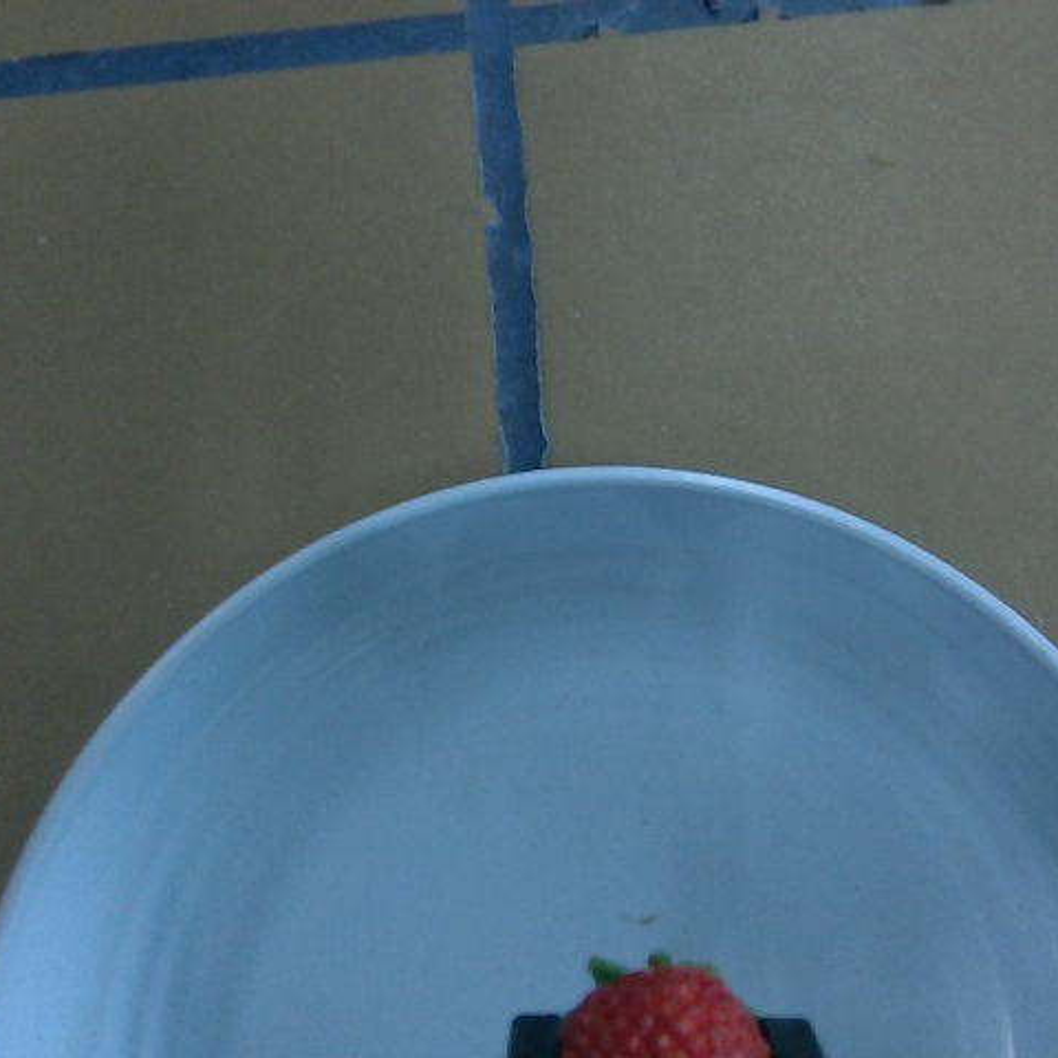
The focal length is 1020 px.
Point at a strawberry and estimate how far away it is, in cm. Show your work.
Position in the image: (657, 1012)
Edge pixels: (578, 1006), (743, 1006)
Span in pixels = 743 − 578 = 165 px
Real span ≈ 2.1 cm
Depth = focal length × real span ÷ span in pixels = 1020 × 2.1 ÷ 165 = 13.0 cm
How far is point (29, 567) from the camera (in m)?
0.201
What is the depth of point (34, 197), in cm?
21.7
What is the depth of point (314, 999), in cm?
17.7
